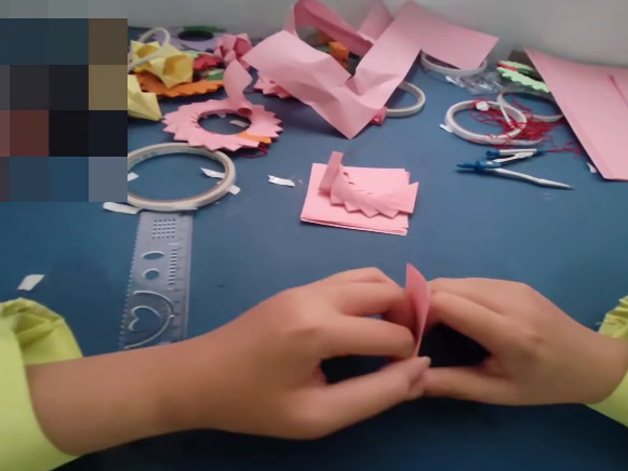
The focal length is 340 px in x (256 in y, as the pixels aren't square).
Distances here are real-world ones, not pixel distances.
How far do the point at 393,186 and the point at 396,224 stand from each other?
46 millimetres

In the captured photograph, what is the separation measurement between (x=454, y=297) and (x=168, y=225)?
8.06 inches

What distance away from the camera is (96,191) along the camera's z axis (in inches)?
12.77

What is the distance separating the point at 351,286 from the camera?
16.2 centimetres

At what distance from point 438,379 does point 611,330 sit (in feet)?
0.485

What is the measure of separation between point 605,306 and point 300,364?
0.738 feet

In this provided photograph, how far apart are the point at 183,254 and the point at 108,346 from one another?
81mm

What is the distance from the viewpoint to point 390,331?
0.457ft

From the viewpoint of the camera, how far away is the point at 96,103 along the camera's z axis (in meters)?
0.324

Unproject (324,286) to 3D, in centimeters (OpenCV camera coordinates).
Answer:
(0.6, 3.3, 16.4)

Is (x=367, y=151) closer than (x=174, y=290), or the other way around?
(x=174, y=290)

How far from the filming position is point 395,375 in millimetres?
138

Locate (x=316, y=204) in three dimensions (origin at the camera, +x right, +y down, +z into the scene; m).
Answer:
(0.003, -0.032, 0.267)

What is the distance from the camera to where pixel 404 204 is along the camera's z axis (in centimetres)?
26.6

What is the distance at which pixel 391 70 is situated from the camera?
0.362m

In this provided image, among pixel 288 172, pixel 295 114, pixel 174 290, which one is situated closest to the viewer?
pixel 174 290

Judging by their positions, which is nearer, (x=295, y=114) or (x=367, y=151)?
(x=367, y=151)

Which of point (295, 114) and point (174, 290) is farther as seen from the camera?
point (295, 114)

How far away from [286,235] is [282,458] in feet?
0.557

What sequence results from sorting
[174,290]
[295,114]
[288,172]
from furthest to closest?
1. [295,114]
2. [288,172]
3. [174,290]

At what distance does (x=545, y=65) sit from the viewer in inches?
16.86

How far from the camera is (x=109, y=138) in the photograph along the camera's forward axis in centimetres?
32.0

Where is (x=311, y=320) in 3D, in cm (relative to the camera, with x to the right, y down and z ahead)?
(-0.1, 4.6, 13.6)
